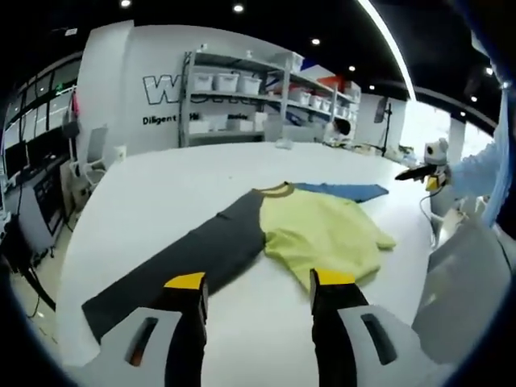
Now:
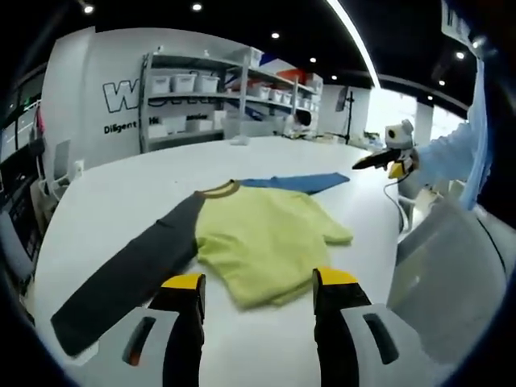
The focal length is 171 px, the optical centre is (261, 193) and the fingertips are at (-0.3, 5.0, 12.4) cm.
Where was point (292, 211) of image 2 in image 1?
[345, 216]
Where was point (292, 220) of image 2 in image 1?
[346, 224]
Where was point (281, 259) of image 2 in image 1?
[342, 258]
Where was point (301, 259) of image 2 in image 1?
[359, 259]
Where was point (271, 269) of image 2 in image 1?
[335, 266]
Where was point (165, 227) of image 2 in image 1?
[228, 220]
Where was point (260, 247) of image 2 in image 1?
[322, 246]
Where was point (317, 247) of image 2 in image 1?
[370, 250]
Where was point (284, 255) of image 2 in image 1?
[343, 255]
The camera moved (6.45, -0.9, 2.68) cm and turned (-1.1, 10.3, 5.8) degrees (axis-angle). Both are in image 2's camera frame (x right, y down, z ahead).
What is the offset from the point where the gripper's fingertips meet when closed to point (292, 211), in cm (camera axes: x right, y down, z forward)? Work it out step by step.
In image 1: (345, 216)
Lens distortion: too large to triangulate
Depth by eye ~ 35.9 cm
Right of the camera ~ 6.6 cm
Down from the camera ~ 4.0 cm
From the fingertips = (right, down, depth) - fingertips = (6.6, 4.0, 35.9) - (-0.3, 5.0, 12.4) = (6.9, -1.0, 23.5) cm
Would closing now pinch that exact spot? no
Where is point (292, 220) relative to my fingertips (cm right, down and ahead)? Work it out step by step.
In image 1: (346, 224)
Lens distortion: too large to triangulate
Depth by eye ~ 32.1 cm
Right of the camera ~ 6.0 cm
Down from the camera ~ 5.2 cm
From the fingertips = (right, down, depth) - fingertips = (6.0, 5.2, 32.1) - (-0.3, 5.0, 12.4) = (6.3, 0.2, 19.7) cm
Would closing now pinch that exact spot? no
